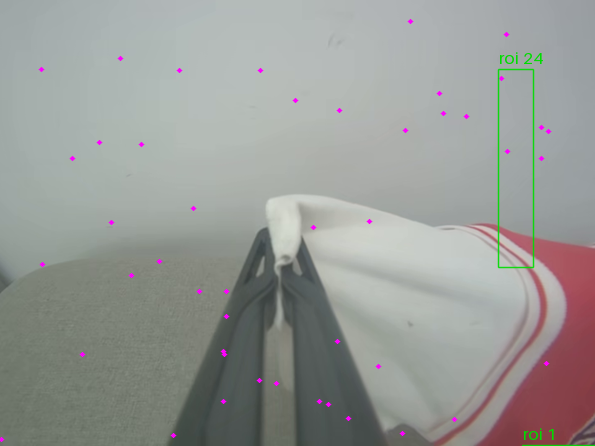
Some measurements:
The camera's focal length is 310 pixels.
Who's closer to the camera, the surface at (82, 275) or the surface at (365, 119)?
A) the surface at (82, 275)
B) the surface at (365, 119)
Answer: A)
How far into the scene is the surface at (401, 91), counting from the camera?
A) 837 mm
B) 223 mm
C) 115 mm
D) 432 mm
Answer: D)
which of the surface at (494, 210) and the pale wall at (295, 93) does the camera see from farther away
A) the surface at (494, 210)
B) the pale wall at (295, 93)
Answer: A)
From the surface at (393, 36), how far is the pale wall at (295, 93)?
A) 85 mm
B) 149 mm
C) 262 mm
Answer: B)
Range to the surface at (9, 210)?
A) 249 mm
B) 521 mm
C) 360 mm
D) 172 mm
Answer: B)
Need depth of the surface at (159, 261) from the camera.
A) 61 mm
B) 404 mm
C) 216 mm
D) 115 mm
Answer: B)
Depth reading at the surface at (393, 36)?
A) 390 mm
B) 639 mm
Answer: A)
